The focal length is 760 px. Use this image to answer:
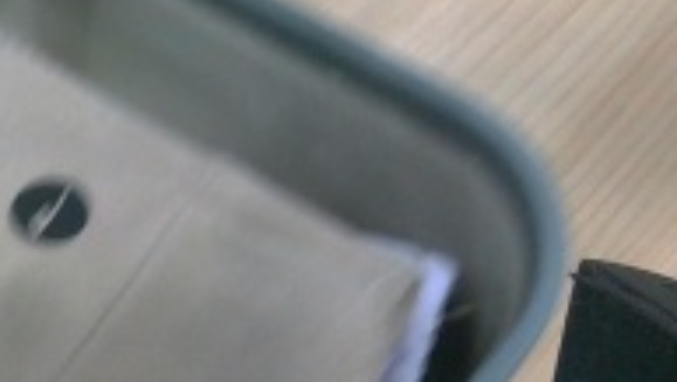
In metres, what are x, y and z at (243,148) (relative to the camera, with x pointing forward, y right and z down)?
(0.218, -0.027, -0.012)

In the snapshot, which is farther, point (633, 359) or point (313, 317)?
point (313, 317)

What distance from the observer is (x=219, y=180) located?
0.498 feet

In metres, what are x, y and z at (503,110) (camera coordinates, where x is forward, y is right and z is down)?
(0.275, 0.053, -0.026)

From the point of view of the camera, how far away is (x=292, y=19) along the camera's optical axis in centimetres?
17.6

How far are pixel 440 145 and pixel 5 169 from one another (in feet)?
0.297

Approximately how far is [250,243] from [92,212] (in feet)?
0.104

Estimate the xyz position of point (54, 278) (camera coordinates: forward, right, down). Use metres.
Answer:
(0.135, -0.053, 0.016)

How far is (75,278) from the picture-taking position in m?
0.137

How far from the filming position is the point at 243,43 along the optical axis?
0.189m

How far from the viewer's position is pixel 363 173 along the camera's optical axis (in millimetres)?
191

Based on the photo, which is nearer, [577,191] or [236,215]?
[236,215]

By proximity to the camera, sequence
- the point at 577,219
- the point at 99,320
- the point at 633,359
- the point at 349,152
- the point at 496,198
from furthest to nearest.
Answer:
the point at 577,219 → the point at 349,152 → the point at 496,198 → the point at 99,320 → the point at 633,359

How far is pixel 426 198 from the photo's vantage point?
0.595 ft

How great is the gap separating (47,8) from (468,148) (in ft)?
0.477

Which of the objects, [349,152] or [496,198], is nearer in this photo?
[496,198]

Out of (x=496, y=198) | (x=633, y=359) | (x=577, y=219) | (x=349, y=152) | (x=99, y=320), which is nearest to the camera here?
(x=633, y=359)

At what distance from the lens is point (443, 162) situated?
0.172m

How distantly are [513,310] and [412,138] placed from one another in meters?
0.044

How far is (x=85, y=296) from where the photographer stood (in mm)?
136

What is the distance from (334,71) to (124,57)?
3.17 inches

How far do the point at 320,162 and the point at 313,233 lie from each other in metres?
0.053

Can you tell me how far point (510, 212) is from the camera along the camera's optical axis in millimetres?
160
